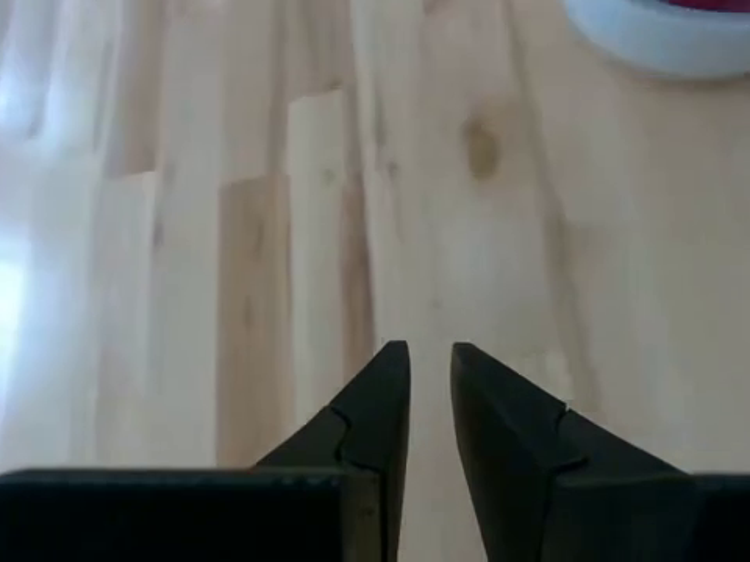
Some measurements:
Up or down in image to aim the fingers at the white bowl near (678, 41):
Up.
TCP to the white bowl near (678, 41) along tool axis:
15.0 centimeters.
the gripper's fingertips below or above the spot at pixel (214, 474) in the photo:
Above.
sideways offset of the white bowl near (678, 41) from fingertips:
12.0 centimeters right.
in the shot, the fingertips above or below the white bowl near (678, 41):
Below.
